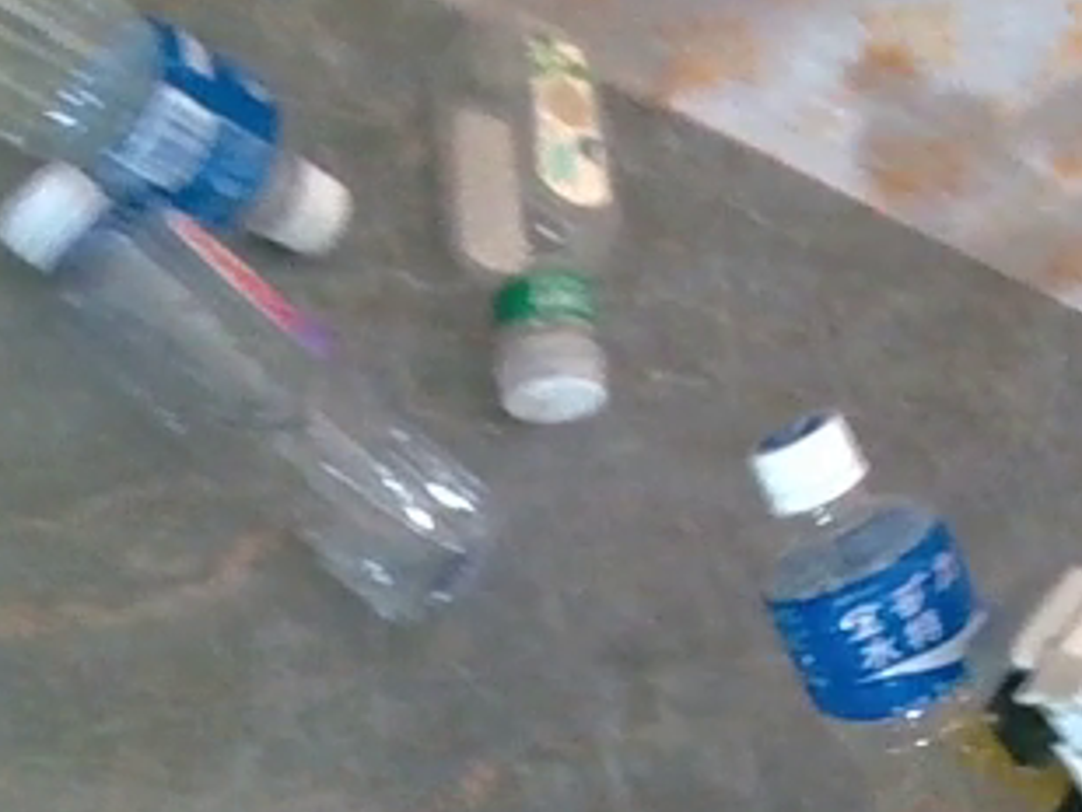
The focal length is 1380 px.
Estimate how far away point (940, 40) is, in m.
0.65
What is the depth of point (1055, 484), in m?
0.78
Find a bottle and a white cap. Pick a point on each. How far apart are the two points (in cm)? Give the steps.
Bottle: at (243, 376), depth ≈ 42.3 cm
White cap: at (54, 208), depth ≈ 41.0 cm
Difference across the image ≈ 7.2 cm
Depth difference = 42.3 - 41.0 = 1.3 cm
Distance = sqrt(difference across the image^2 + depth difference^2) = sqrt(7.2^2 + 1.3^2) = 7.3 cm
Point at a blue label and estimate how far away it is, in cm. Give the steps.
Location: (194, 155)
Edge pixels: (171, 201), (227, 61)
Apparent size = sqrt((227 - 171)^2 + (201 - 61)^2) = 151 px
Real size ≈ 5.0 cm
Distance = focal length * real size / apparent size = 1380 * 5.0 / 151 = 45.7 cm
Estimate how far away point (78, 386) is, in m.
0.44
